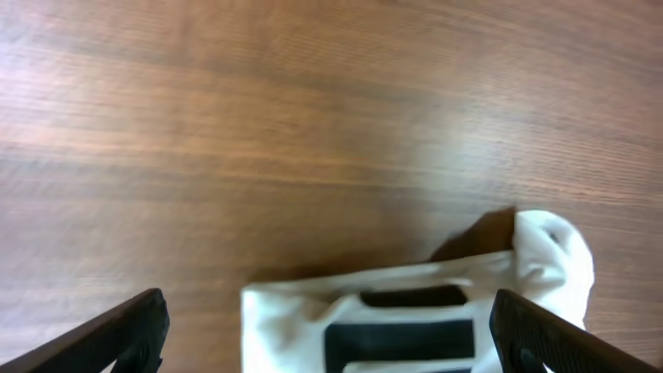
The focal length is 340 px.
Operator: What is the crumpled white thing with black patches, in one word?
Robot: Cloth
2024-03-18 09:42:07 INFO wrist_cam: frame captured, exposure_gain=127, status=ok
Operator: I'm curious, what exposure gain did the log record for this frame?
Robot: An exposure gain of 127
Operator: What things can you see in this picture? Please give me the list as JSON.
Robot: ["brown wooden surface", "white cloth with black patches", "two black gripper fingers"]
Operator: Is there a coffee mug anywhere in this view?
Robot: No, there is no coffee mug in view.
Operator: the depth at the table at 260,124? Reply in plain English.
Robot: Roughly 18.0 cm from the viewpoint.
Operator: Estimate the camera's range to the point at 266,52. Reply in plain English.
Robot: Around 17.4 cm.
